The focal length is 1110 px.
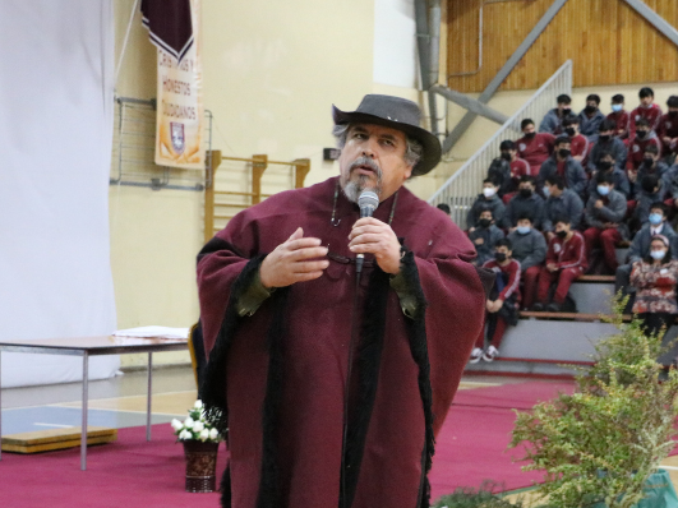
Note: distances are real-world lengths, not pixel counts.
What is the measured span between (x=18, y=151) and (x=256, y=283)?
8275 mm

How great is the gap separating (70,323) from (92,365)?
1.63ft

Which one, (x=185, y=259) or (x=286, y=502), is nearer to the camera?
(x=286, y=502)

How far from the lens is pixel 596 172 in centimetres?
1290

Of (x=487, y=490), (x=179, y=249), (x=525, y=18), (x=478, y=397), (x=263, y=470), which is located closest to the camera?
(x=263, y=470)

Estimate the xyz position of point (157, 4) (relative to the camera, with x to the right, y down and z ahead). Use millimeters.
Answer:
(-1843, -2540, 11416)

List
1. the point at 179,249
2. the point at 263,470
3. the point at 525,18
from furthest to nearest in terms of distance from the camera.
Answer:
the point at 525,18
the point at 179,249
the point at 263,470

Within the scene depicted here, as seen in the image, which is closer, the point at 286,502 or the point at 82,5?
the point at 286,502

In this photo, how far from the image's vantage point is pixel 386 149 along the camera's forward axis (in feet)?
8.72

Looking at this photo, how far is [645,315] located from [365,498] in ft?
29.7

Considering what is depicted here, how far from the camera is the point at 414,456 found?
2.56 m

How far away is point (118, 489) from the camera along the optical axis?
17.3ft

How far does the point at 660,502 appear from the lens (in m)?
3.93

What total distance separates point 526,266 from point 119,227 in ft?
14.8

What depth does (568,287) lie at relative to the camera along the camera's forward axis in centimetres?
1227

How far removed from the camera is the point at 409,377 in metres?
2.56

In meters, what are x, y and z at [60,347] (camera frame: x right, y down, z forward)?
(-1.48, 0.50, 5.98)

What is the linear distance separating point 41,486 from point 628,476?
9.87ft

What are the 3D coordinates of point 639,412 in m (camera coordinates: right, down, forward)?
(0.93, 0.50, 3.44)

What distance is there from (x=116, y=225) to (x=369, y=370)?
9.38 metres

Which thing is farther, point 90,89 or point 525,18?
point 525,18

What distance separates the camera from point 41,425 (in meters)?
7.66

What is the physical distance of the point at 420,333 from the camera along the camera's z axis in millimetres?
2565
